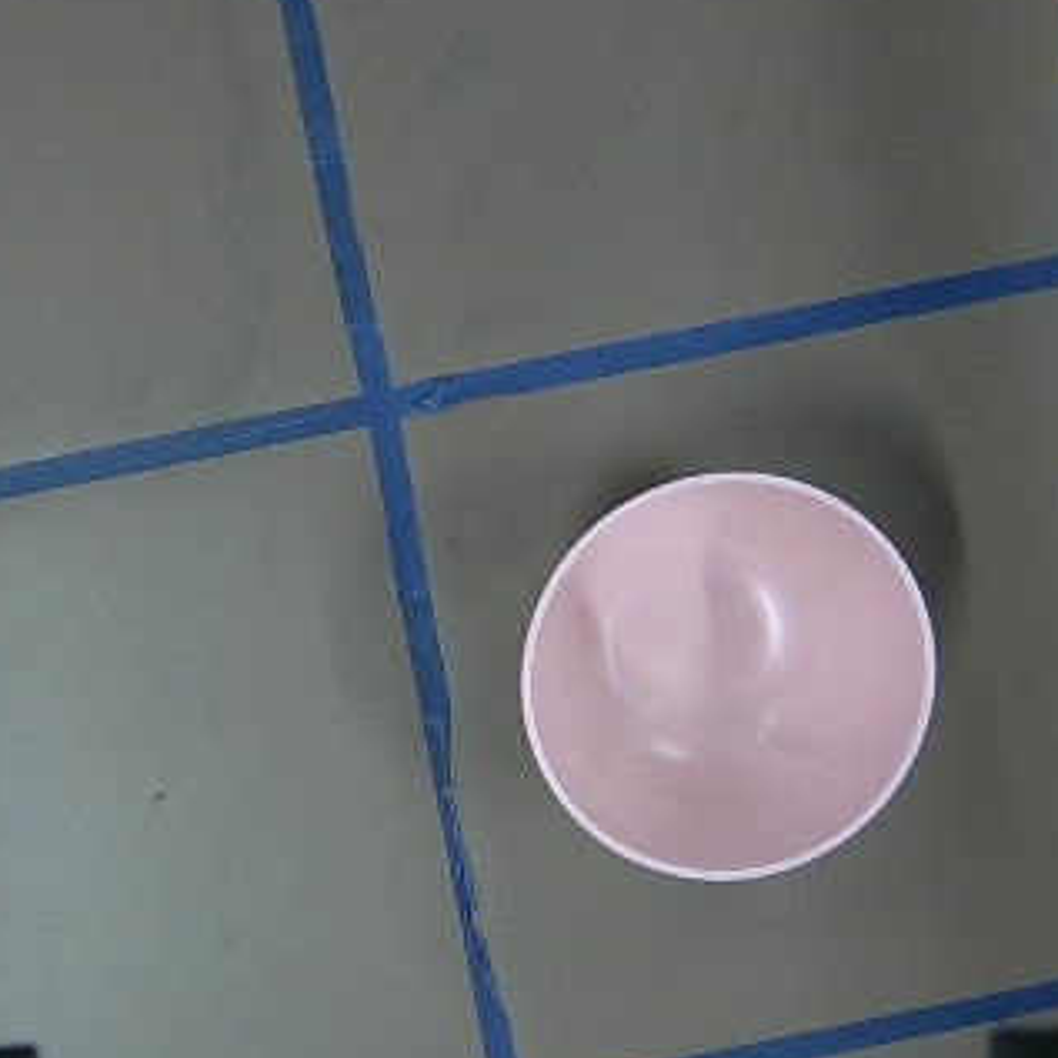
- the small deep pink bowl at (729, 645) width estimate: 11.8 centimeters
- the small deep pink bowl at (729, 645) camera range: 49.1 centimeters
